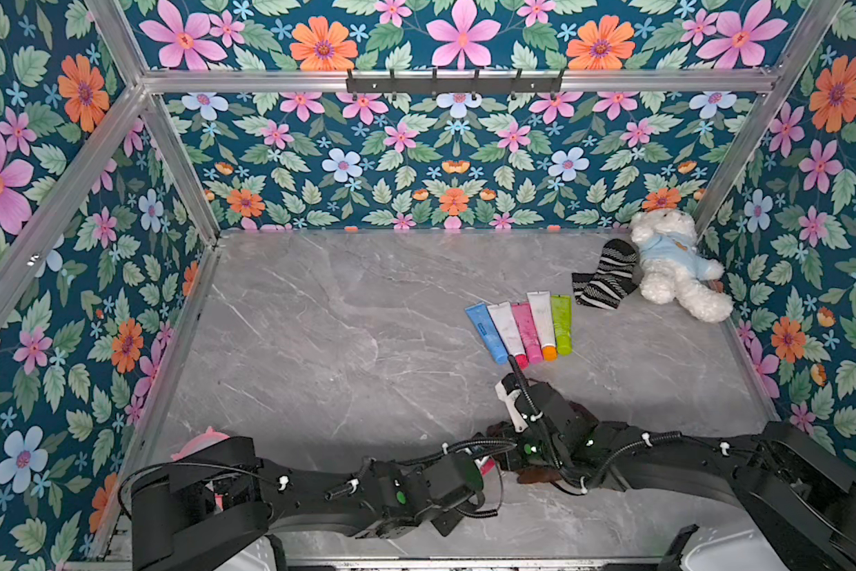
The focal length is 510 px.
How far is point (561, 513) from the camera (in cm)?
82.9
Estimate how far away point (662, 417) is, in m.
0.938
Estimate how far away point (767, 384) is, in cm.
101.6
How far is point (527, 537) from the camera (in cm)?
80.4
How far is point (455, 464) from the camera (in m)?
0.647
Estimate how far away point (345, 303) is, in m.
1.098
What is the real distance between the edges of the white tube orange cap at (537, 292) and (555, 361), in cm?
16.4
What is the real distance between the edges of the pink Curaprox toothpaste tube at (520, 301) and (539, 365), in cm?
14.9
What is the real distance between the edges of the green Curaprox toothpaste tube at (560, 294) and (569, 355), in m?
0.144
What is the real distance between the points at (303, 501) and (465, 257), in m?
0.750
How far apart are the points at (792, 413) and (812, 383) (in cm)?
8.1
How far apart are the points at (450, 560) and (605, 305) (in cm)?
58.6
